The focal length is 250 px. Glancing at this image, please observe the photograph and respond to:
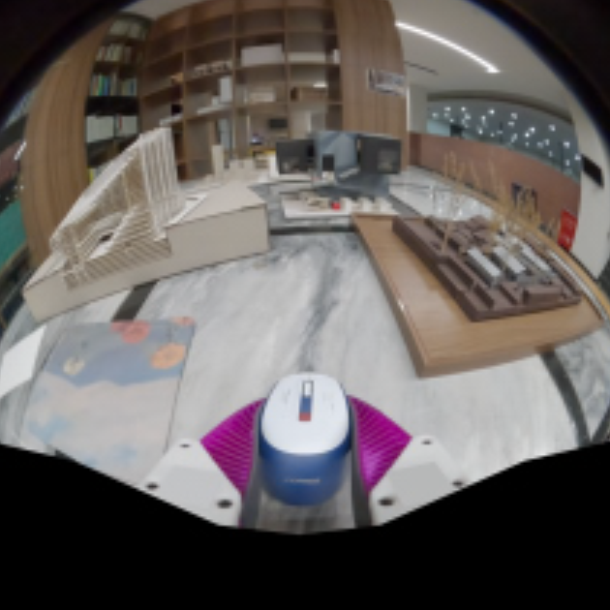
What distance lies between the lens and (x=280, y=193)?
0.802 metres

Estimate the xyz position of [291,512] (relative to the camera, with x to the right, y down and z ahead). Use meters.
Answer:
(-0.008, 0.142, 0.129)

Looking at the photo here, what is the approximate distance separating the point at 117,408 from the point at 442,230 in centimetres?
56.0

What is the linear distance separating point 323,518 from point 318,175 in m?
0.655

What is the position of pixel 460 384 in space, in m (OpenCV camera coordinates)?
(0.154, 0.079, 0.208)

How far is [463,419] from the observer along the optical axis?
177 mm

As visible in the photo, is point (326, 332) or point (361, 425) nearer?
point (361, 425)

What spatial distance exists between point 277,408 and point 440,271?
31.4 centimetres

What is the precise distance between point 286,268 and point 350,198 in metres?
0.334

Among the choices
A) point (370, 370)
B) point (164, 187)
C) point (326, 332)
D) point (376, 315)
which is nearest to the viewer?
point (370, 370)

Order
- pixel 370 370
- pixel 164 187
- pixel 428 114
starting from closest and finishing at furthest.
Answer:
pixel 370 370
pixel 164 187
pixel 428 114

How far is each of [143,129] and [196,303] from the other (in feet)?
9.885

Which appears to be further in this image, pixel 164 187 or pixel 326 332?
pixel 164 187

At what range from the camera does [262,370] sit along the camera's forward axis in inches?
9.30

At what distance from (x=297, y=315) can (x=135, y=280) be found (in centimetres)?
29.1

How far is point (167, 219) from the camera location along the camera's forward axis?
0.369 metres

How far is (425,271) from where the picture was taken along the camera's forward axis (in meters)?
0.363

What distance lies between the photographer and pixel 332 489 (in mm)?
109

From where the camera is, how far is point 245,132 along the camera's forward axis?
235.9 centimetres

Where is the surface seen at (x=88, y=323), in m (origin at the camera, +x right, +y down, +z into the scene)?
(-0.342, 0.030, 0.289)

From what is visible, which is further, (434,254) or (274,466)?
(434,254)

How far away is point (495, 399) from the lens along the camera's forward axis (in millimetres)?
186

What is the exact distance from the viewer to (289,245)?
1.510ft
